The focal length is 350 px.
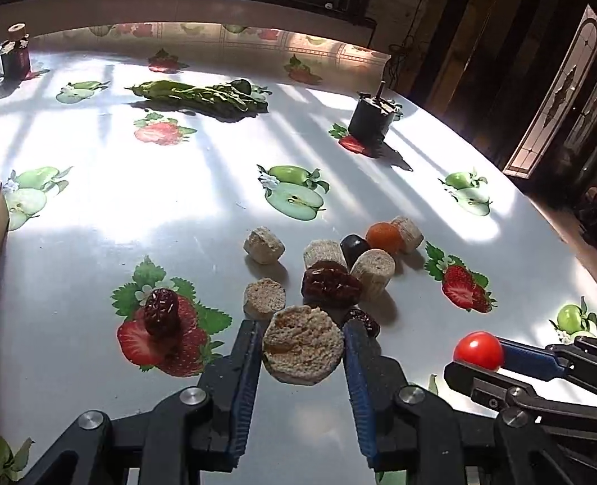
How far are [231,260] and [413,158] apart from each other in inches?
13.74

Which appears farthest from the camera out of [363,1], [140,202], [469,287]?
[363,1]

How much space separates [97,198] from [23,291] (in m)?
0.108

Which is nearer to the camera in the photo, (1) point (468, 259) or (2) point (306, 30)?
(1) point (468, 259)

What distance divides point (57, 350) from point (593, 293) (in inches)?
20.70

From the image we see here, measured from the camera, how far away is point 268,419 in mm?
177

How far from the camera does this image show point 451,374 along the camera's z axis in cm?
17.2

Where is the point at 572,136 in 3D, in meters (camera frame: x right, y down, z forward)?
(2.537, -0.977, 2.348)

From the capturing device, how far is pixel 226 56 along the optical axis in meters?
0.570

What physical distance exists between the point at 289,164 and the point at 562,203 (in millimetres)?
3729

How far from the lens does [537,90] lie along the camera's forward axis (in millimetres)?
1789

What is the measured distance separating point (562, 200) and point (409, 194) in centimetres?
370.4

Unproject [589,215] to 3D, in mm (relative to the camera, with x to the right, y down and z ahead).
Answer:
(2831, -251, 2463)

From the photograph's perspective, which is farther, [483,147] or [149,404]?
[483,147]

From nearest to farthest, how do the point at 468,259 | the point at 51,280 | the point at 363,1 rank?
the point at 51,280, the point at 468,259, the point at 363,1

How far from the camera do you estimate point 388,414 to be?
0.073 m

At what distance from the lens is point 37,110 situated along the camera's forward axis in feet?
1.108

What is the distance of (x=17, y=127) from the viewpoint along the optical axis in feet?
0.990

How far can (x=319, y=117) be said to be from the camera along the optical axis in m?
0.499

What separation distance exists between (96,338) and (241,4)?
4.057 ft

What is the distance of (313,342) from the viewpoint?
11.1 cm

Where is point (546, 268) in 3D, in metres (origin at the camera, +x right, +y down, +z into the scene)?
(0.307, 0.033, 0.347)
